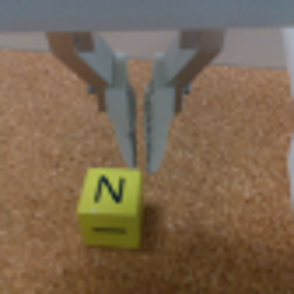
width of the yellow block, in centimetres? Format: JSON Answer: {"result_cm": 3.6}
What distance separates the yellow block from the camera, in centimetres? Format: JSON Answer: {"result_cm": 20.9}
